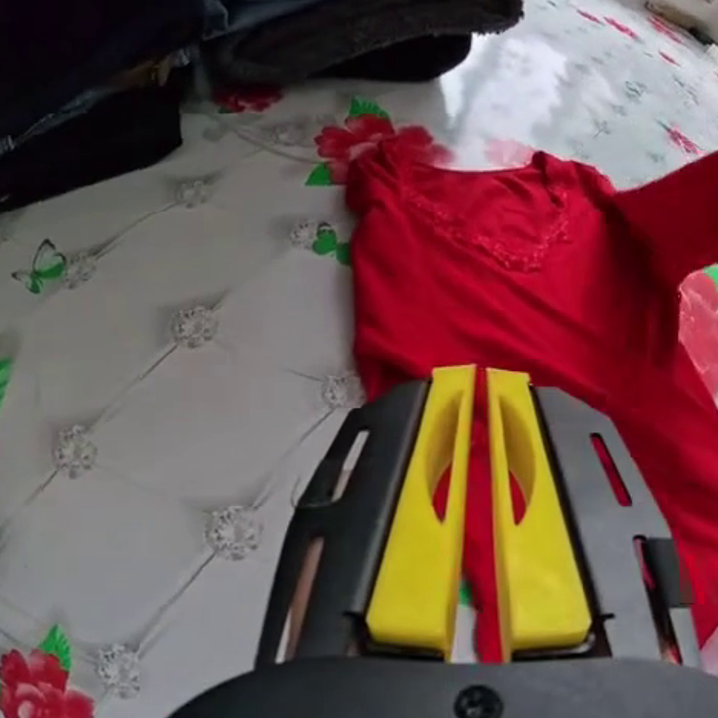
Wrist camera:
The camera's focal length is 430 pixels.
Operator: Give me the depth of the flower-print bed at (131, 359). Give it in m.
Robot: 0.274 m
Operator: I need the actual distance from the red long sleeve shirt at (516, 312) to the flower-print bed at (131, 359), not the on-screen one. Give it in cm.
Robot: 27.9 cm
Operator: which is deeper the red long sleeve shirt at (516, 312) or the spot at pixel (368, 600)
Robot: The red long sleeve shirt at (516, 312)
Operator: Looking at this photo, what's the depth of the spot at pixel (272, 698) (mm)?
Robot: 49 mm
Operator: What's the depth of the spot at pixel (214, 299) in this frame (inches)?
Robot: 11.8 in
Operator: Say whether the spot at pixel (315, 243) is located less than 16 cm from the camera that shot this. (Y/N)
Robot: N
